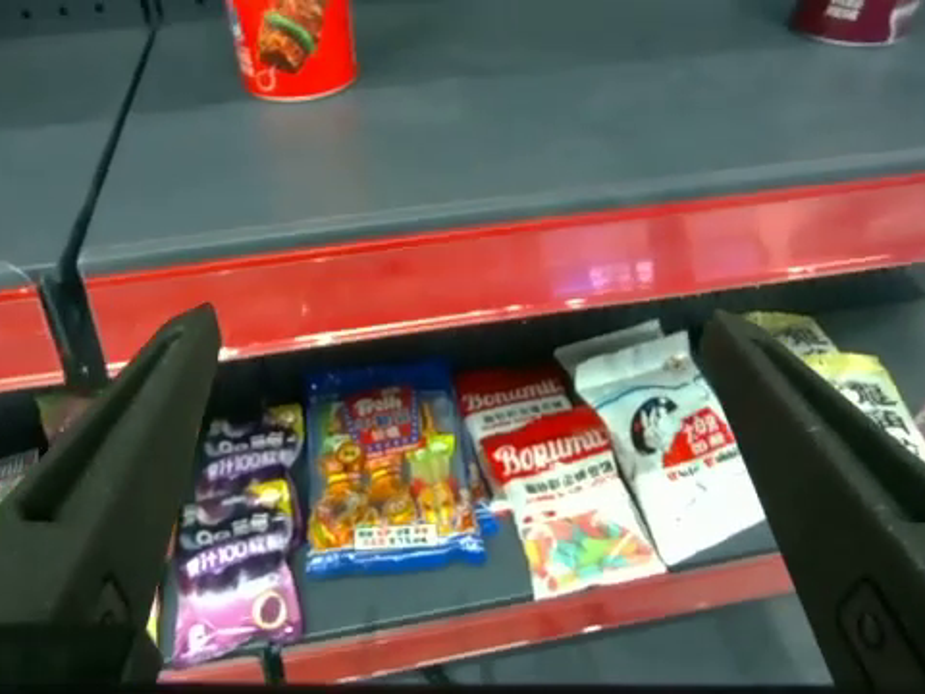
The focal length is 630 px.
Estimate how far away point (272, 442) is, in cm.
64.3
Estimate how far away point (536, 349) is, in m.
0.727
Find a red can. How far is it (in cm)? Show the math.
Position in the image: (291, 31)
Opposite edges: (236, 50), (353, 50)
Span in the image = 353 - 236 = 117 px
Real span ≈ 6.2 cm
Distance = focal length · real span / span in the image = 630 · 6.2 / 117 = 33.4 cm
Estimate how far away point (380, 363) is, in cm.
70.0
